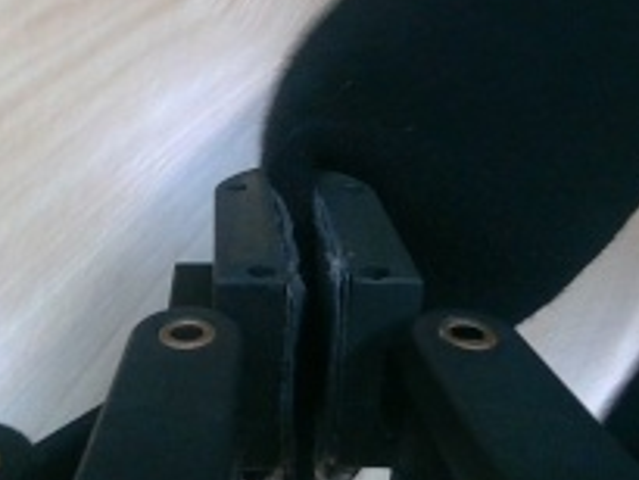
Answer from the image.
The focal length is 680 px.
- What's the distance to the surface at column 556, row 257 from the camera position?
a: 103 millimeters
b: 193 millimeters
- b: 193 millimeters
- How far does the surface at column 593, row 347 sit from the surface at column 600, row 110?
a: 73 millimeters
b: 129 millimeters
- a: 73 millimeters
- Tell me the distance from the viewpoint to the surface at column 391, row 444.
a: 49 millimeters
b: 87 millimeters
- b: 87 millimeters
- The surface at column 600, row 110 is how far from the camera?
a: 111 millimeters
b: 219 millimeters
c: 56 millimeters
- b: 219 millimeters
- Tell me how far into the scene the surface at column 350, row 444 sits, measured from the camera.
a: 49 millimeters
b: 88 millimeters
- b: 88 millimeters
- What distance separates the surface at column 634, row 45 from the surface at column 556, row 257?
a: 181 millimeters
b: 88 millimeters
- b: 88 millimeters
